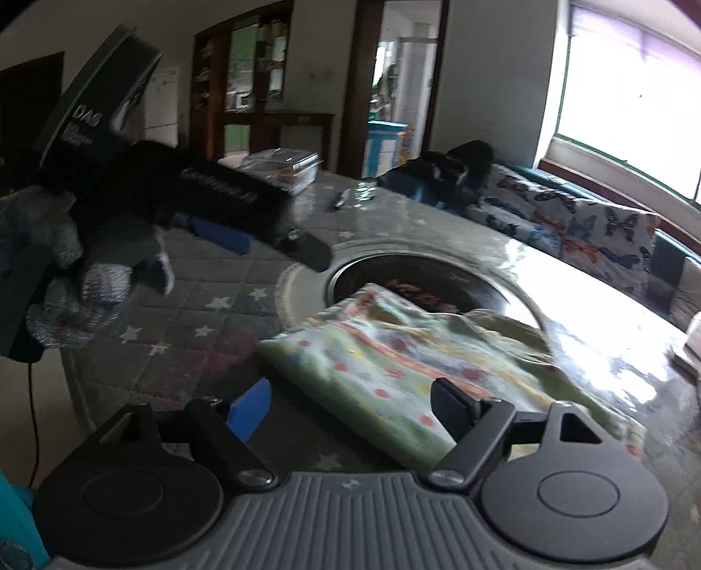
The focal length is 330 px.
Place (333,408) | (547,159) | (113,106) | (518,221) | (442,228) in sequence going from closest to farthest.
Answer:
(113,106) → (333,408) → (442,228) → (518,221) → (547,159)

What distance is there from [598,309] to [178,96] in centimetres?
511.3

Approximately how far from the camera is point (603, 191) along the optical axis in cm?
158.3

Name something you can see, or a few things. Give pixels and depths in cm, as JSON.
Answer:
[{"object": "towel", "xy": [394, 364], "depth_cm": 24.3}]

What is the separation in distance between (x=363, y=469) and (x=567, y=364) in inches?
9.38

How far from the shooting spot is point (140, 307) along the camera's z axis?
28.0 cm

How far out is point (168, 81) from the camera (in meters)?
3.031

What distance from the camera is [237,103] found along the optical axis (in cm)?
375.2

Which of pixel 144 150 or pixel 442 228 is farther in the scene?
pixel 442 228

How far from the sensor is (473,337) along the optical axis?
0.281 metres

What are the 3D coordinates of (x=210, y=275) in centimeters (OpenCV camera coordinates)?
(-15.7, -3.3, 34.4)

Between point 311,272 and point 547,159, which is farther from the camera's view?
point 547,159

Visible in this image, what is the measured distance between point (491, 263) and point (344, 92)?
2.577m

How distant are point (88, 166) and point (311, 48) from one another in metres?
3.197

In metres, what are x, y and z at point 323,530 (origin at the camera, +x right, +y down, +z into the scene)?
(-0.004, 0.036, 0.042)

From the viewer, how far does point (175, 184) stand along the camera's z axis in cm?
12.4

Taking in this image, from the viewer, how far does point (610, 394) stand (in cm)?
24.3

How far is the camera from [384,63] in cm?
321.9
